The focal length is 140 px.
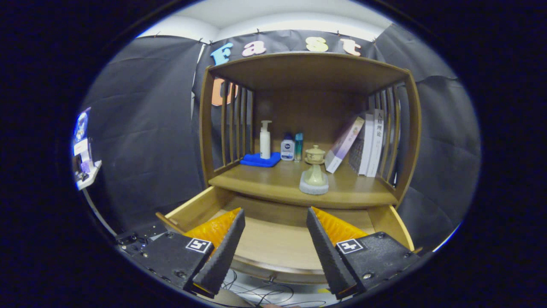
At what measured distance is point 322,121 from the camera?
57.5cm

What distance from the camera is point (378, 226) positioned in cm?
25.0

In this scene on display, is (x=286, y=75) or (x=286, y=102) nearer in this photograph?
(x=286, y=75)

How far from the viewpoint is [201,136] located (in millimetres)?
336

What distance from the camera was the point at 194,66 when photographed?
864 mm

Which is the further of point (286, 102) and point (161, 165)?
point (161, 165)

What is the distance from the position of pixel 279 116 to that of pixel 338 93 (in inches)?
12.03

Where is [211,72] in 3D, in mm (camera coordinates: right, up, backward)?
(-208, 302, -315)

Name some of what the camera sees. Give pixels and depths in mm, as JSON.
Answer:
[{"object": "lotion bottle", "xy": [288, 148], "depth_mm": 611}, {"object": "pump bottle", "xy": [265, 138], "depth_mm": 582}, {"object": "folded blue cloth", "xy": [259, 160], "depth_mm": 539}, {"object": "wooden cabinet", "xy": [307, 68], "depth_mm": 309}]

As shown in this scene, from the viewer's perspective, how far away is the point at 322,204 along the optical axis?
0.914 ft

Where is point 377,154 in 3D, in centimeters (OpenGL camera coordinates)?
(34.8, 0.6, -38.6)

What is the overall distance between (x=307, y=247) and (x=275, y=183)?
0.22 meters

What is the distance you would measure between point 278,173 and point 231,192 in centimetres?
18.5

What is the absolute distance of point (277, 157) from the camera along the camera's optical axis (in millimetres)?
611

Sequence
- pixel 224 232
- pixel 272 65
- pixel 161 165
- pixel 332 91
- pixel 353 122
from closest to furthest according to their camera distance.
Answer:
pixel 224 232 → pixel 272 65 → pixel 353 122 → pixel 332 91 → pixel 161 165

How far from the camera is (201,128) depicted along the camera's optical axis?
33.3cm

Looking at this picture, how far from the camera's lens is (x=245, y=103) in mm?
533

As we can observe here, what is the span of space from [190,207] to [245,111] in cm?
46.1
